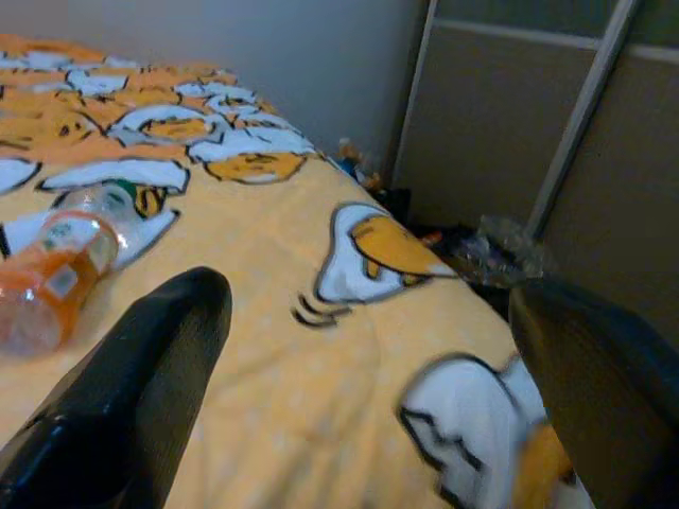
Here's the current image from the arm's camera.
Q1. farther from camera: the bottle located at [57, 271] or the spot at [128, 111]? Format: JSON
A1. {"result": "spot at [128, 111]"}

Q2. How far into the scene is the spot at [375, 464], counting from the camera in m? Format: JSON
A2. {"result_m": 0.250}

Q3. How far does the camera sit from the spot at [573, 454] in m? Format: JSON
A3. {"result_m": 0.081}

Q4. So is the spot at [234, 152] further from the camera than 0.39 meters, would you say? Format: JSON
A4. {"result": true}

Q5. is the spot at [581, 383] closer than 0.039 meters to the camera
Format: JSON
A5. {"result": false}

